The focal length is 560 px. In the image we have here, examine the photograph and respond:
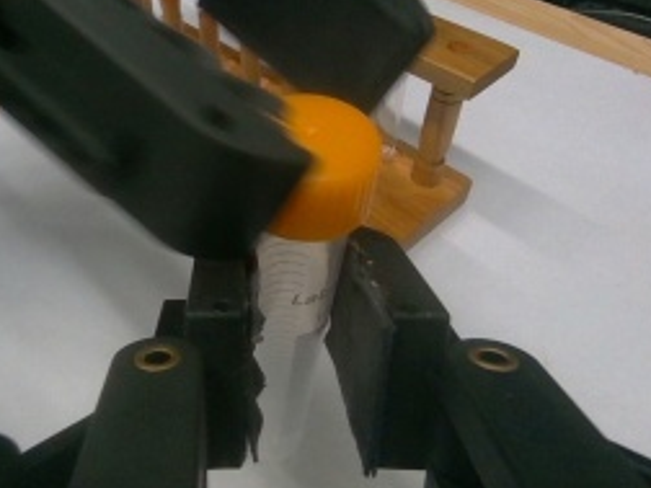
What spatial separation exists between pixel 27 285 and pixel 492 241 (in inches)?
8.77

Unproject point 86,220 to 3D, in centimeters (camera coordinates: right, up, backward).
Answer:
(-12.2, 1.2, -27.2)

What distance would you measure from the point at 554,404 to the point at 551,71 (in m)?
0.380

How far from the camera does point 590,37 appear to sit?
18.81 inches

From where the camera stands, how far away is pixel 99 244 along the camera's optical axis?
26.2 cm

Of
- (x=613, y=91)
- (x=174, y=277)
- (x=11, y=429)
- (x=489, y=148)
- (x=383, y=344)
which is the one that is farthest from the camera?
(x=613, y=91)

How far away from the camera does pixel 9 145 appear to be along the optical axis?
0.305m

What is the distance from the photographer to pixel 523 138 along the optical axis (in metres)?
0.349

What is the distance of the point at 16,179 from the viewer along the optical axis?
0.287 m

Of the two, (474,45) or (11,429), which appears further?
(474,45)

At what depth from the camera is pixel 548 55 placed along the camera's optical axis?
41.5cm

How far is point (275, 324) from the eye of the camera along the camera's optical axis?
9.5cm

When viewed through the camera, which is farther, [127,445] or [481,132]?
[481,132]

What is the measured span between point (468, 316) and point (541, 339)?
0.098 feet

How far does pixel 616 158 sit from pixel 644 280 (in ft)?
0.293

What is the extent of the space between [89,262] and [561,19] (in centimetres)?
43.7

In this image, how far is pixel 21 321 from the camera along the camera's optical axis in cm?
22.9

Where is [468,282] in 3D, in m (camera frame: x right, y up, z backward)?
(0.064, -0.018, -0.270)

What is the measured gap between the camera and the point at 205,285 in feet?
0.260

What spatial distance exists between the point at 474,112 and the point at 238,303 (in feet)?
1.044

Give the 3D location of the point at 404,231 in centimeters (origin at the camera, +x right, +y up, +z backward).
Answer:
(3.5, 0.6, -26.8)

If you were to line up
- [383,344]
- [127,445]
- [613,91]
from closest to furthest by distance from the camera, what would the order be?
[127,445], [383,344], [613,91]

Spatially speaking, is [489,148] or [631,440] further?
[489,148]
